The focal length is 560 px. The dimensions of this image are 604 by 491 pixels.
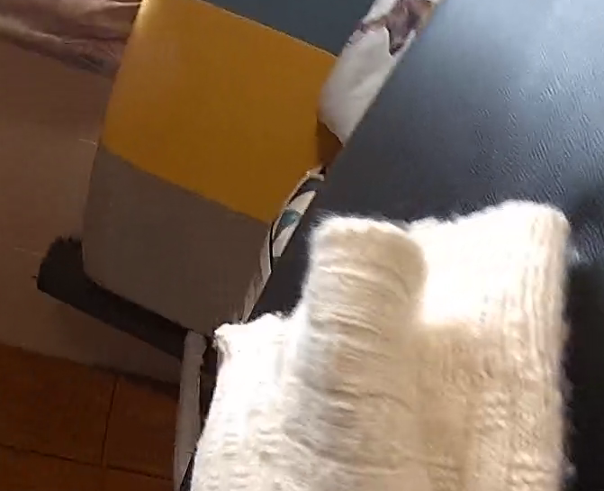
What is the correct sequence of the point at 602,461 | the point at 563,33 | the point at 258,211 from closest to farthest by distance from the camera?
the point at 602,461 < the point at 563,33 < the point at 258,211

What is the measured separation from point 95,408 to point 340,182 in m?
1.466

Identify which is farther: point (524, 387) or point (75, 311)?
point (75, 311)

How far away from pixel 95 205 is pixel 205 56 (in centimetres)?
48.8

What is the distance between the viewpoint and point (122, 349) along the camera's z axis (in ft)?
6.117

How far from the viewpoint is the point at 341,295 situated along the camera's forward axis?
17.4 cm

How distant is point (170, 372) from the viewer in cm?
191.1

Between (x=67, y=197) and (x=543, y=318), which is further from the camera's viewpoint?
(x=67, y=197)

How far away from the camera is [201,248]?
4.307 feet

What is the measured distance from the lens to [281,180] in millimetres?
1182

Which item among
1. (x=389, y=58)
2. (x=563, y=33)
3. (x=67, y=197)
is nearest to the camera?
(x=563, y=33)

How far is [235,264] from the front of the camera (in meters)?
1.316

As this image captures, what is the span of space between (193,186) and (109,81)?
1.383 ft

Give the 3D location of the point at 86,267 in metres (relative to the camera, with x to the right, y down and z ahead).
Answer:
(-0.598, 0.027, 1.462)

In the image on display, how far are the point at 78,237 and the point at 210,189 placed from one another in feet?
1.975

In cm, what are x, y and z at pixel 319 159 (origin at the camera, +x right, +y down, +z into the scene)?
(3.0, -17.6, 113.8)

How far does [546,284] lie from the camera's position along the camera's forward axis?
0.167 m

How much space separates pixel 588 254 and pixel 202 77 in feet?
3.343

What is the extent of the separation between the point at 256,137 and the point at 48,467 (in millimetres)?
1118

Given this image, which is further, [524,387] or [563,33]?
[563,33]

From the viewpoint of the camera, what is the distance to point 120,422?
1.678 metres

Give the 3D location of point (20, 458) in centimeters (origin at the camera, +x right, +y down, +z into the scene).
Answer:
(-88.7, 55.2, 144.0)

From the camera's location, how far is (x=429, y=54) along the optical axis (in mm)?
447
